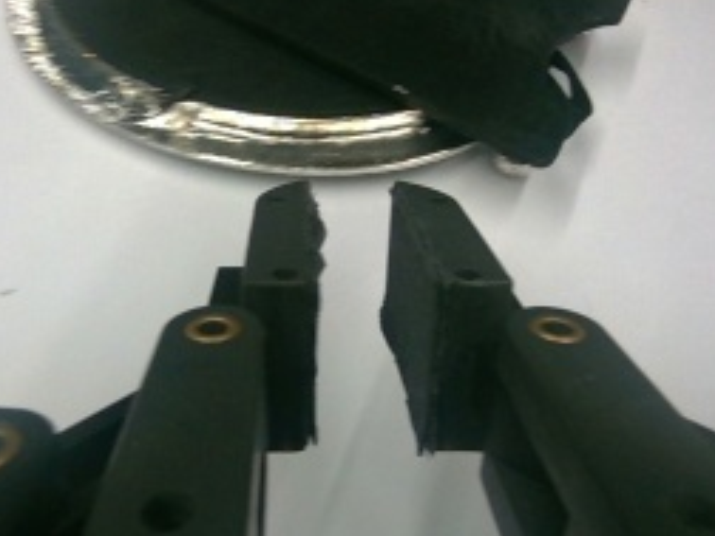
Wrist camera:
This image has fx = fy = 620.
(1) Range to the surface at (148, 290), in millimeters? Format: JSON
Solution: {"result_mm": 146}
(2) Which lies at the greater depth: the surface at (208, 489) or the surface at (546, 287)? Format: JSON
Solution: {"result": "surface at (546, 287)"}
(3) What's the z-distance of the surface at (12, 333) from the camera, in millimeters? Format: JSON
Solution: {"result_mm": 140}
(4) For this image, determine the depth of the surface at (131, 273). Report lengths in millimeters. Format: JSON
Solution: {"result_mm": 149}
